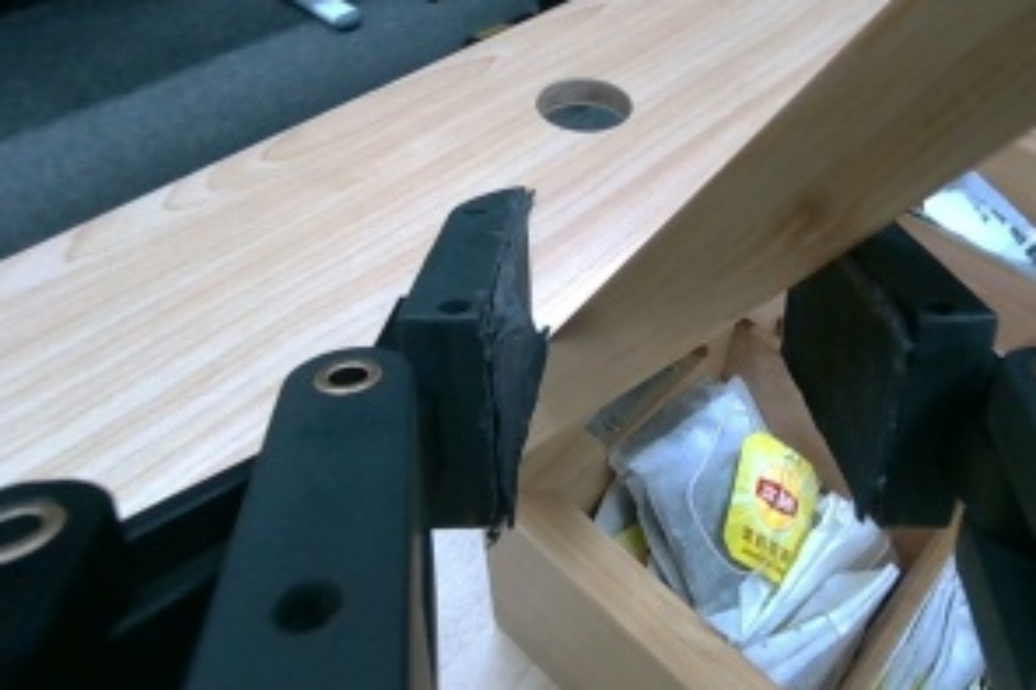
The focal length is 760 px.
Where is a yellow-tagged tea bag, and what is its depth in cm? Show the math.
Position in the image: (775, 488)
Edges: (758, 568), (786, 445)
Apparent span = √((786 − 758)² + (568 − 445)²) = 126 px
Real span ≈ 3.1 cm
Distance = focal length × real span / apparent span = 760 × 3.1 / 126 = 18.7 cm
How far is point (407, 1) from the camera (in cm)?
180.2
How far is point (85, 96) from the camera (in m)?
1.47
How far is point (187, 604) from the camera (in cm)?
6.4
